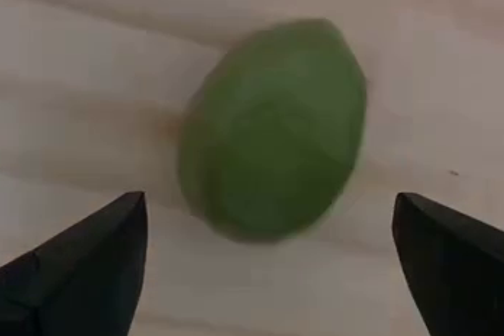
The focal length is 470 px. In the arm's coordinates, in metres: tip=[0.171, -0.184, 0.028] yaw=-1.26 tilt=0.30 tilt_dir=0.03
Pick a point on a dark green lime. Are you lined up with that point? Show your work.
Dark green lime: at (273, 129)
Spot straight below the gripper: (279, 210)
Error right in the picture ≈ -0.001 m
Error up in the picture ≈ 0.018 m
Picture right, in the arm's axes = (cos(yaw), sin(yaw)) = (cos(-1.26), sin(-1.26)) = (0.306, -0.952)
Picture up, in the arm's axes = (-sin(yaw), cos(yaw)) = (0.952, 0.306)
Move = error right · picture right + error up · picture up = -0.001 · (0.306, -0.952) + 0.018 · (0.952, 0.306) = (0.017, 0.006) m
New position = tip + move = (0.171, -0.184) + (0.017, 0.006) = (0.188, -0.178) m
Length of the move = √(0.017² + 0.006²) = 0.018 m
Lined up (within 0.02 m)? 0.018 < 0.02, so yes
